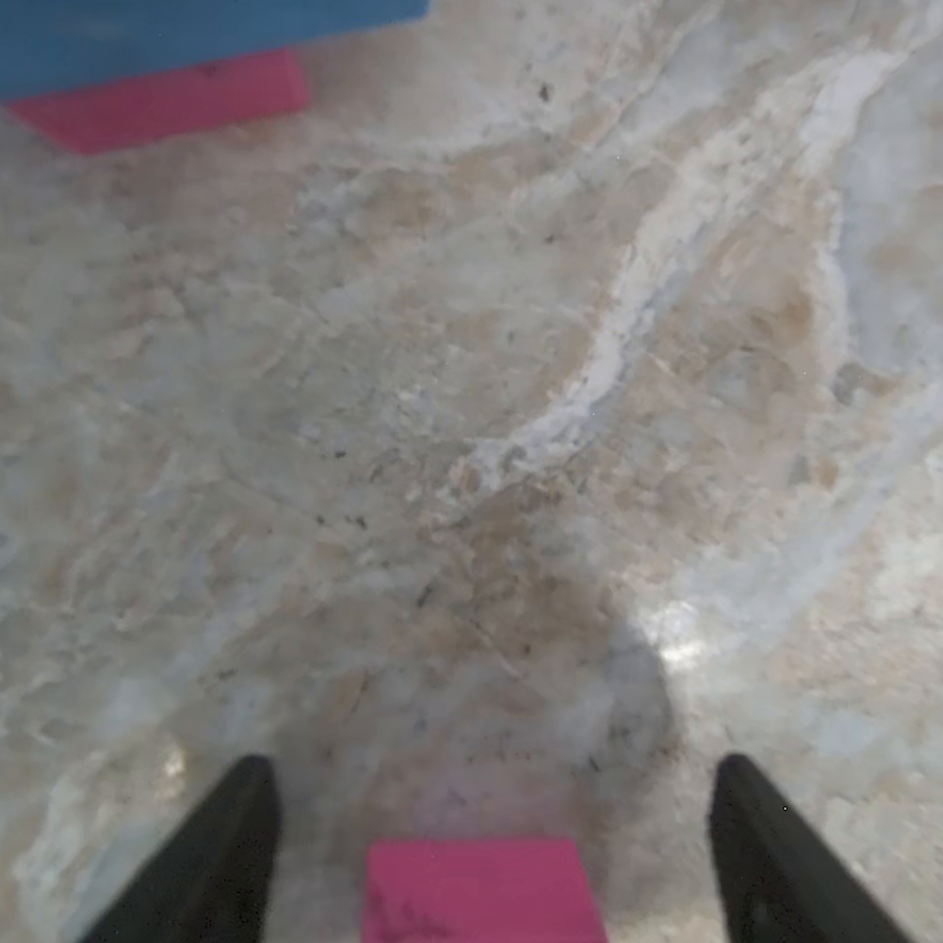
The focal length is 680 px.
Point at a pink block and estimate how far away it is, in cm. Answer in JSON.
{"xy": [481, 913], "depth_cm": 9.0}
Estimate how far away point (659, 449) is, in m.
0.105
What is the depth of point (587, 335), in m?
0.102
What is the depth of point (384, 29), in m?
0.096
